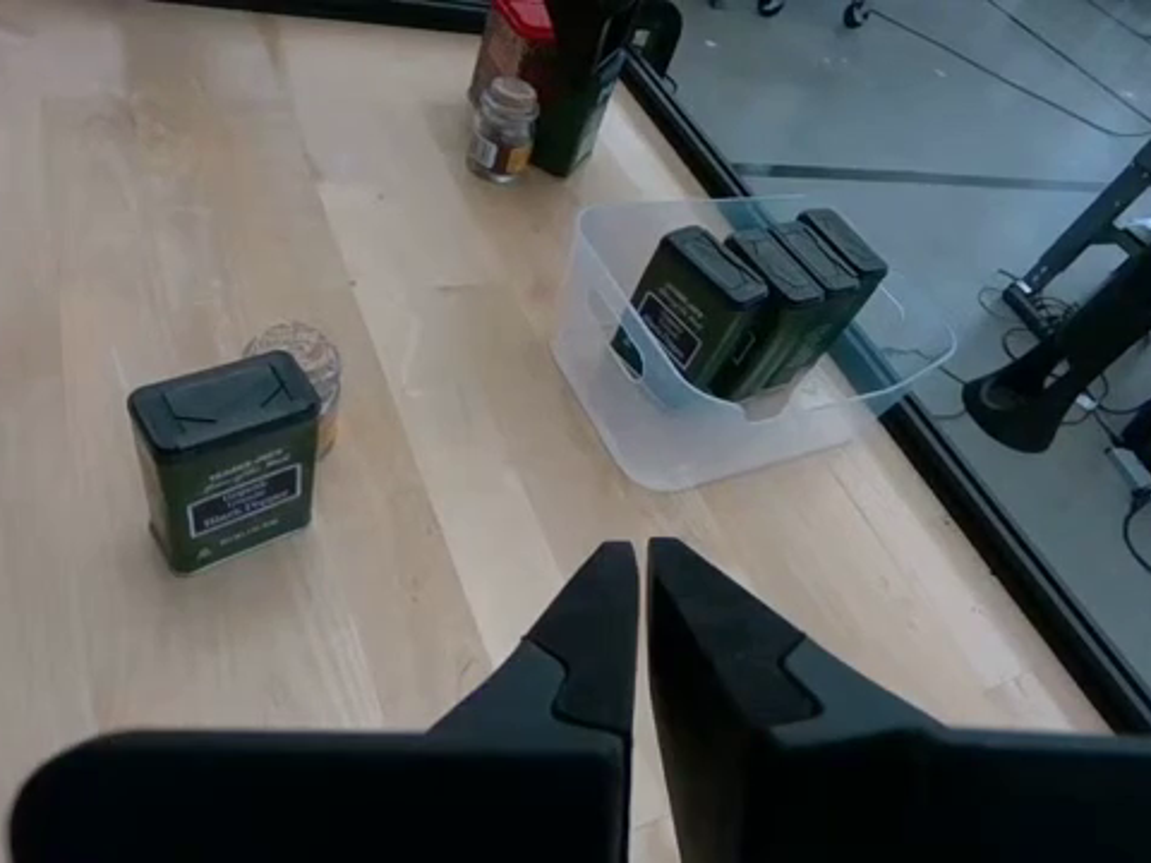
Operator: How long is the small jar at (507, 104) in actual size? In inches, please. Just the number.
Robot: 2.6
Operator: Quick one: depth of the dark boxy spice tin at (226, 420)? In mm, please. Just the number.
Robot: 259
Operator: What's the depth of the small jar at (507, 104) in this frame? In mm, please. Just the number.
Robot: 504
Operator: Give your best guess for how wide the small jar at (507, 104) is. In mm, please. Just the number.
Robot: 42
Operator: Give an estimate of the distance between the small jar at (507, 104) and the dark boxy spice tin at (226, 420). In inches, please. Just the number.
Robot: 13.1
